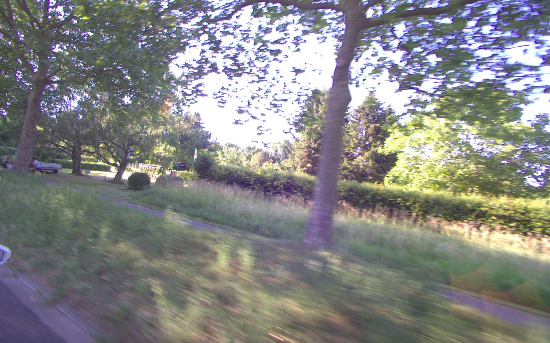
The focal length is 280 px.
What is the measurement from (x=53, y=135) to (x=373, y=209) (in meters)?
31.6

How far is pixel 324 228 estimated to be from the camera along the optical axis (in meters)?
5.40

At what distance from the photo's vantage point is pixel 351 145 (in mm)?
35346

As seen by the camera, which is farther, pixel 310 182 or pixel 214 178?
pixel 214 178

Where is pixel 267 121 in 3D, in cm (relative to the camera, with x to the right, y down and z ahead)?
(-27, -174, 890)

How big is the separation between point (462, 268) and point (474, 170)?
43.8 feet

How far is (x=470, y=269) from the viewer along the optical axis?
931 centimetres

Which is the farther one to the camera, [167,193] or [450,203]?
[167,193]

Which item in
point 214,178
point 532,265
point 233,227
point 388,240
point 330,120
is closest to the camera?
point 330,120

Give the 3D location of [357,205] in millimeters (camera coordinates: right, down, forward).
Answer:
(5310, 1653, 18576)

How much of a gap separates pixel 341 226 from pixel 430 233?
401 cm

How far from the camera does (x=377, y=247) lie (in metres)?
11.9

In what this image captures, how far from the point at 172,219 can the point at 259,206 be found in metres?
5.85

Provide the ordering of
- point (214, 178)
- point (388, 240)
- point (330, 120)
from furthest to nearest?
point (214, 178) > point (388, 240) > point (330, 120)

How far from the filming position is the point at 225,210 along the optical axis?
52.2 feet

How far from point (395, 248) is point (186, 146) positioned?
59000 millimetres

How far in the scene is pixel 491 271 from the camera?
9532mm

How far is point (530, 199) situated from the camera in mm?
17379

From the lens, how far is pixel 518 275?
9.55m

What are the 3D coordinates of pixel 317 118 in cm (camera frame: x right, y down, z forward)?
(136, -193, 935)

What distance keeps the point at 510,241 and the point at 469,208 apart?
3.50m

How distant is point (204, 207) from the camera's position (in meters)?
16.9
